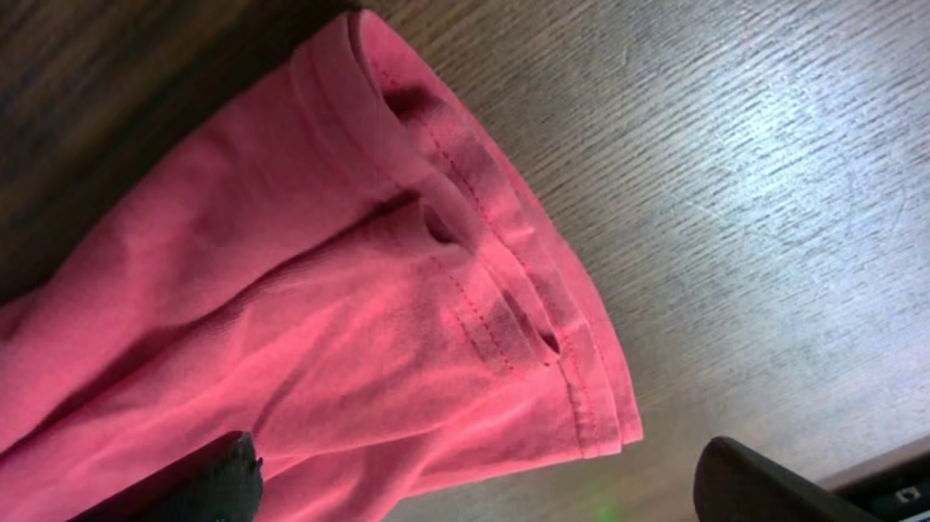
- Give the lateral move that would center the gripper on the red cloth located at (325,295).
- Around 4 cm left.
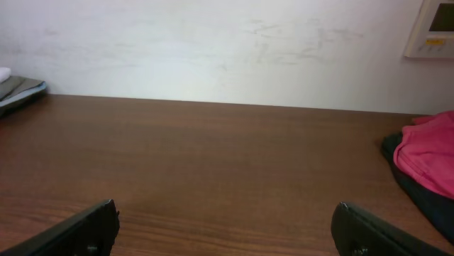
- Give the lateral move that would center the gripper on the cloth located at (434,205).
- Around 29 cm right.
